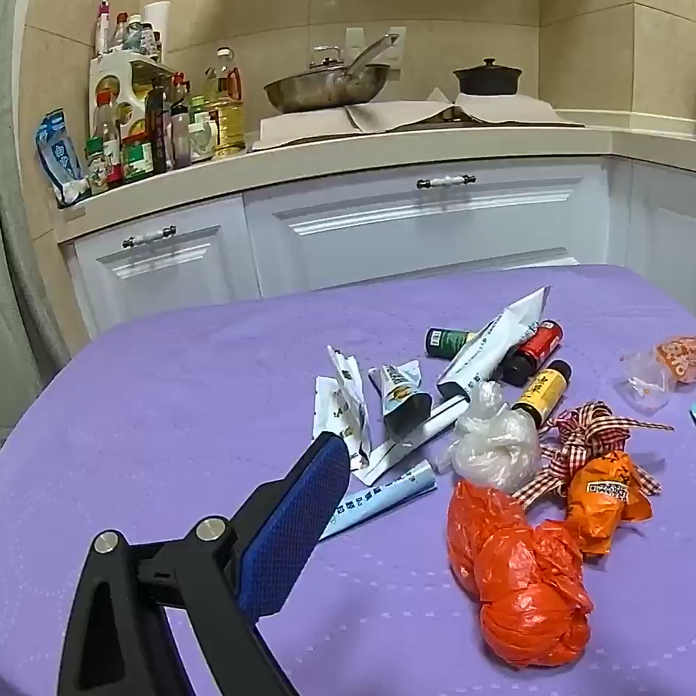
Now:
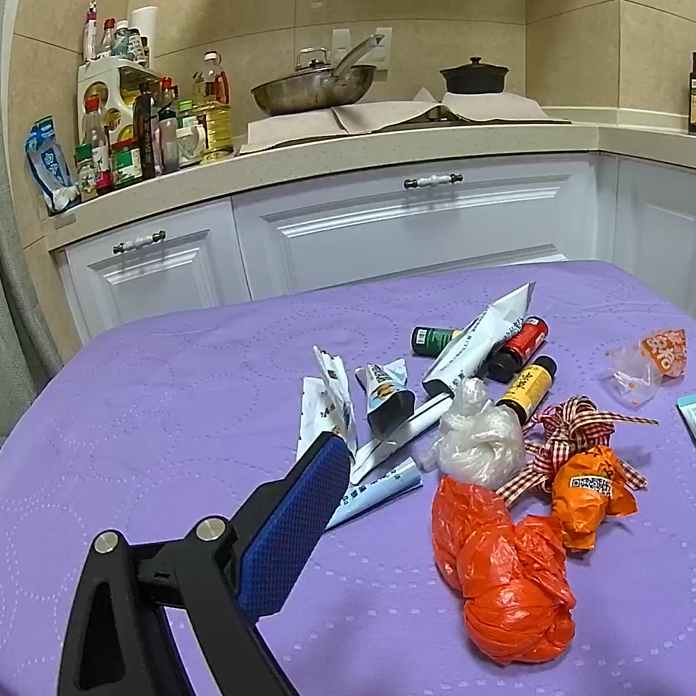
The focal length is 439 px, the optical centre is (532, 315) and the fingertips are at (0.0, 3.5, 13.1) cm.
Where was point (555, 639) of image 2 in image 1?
[571, 643]
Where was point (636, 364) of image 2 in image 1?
[651, 369]
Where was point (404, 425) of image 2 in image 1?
[419, 427]
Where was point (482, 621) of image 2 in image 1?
[500, 625]
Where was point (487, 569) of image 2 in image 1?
[506, 573]
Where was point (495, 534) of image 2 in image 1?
[513, 539]
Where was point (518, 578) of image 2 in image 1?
[536, 583]
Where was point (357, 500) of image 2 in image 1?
[371, 502]
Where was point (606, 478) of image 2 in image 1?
[623, 484]
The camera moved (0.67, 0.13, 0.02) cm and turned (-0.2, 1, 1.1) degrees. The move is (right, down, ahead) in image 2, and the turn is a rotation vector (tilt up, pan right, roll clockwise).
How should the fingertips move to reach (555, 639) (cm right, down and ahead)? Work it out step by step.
Same point in image 1: (571, 643)
Lens distortion: too large to triangulate
Depth ≈ 14.3 cm
Right of the camera ≈ 1.0 cm
Down from the camera ≈ 13.3 cm
From the fingertips = (right, down, depth) - fingertips = (1.0, 13.3, 14.3) - (0.0, 3.5, 13.1) = (1.0, 9.8, 1.2) cm
Between the fingers? no
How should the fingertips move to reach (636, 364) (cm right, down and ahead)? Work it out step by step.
Same point in image 1: (651, 369)
Lens distortion: small
Without the rotation = (651, 369) rotated by (0.2, -1, -1.1) degrees = (644, 365)
Parallax in x = 644 - 636 = 8 px, too small to triangulate
Depth ≈ 31.5 cm
Right of the camera ≈ 7.7 cm
Down from the camera ≈ 3.6 cm
From the fingertips = (right, down, depth) - fingertips = (7.7, 3.6, 31.5) - (0.0, 3.5, 13.1) = (7.7, 0.1, 18.4) cm
Between the fingers? no
